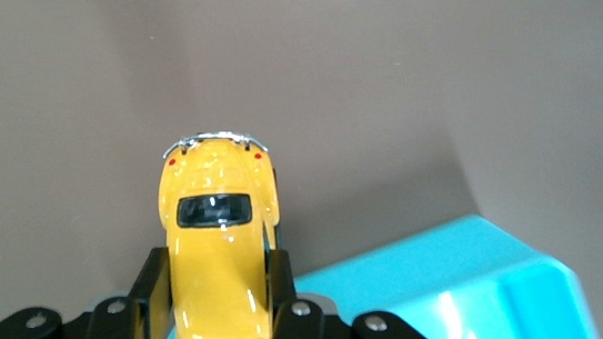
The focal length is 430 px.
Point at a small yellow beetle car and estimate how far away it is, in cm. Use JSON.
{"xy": [214, 238], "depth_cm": 15.2}
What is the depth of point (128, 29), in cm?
35.9
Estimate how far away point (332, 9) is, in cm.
34.6
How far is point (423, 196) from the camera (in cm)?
36.8
